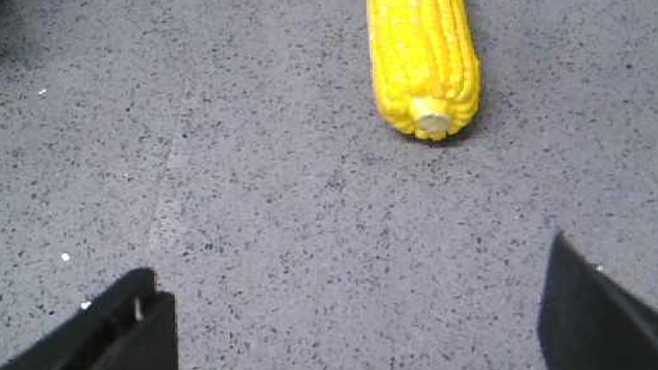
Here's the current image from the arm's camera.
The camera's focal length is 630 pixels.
The corn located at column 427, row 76: still ahead of the fingertips after they advance 10 in in the direction they face?
A: Yes
B: No
B
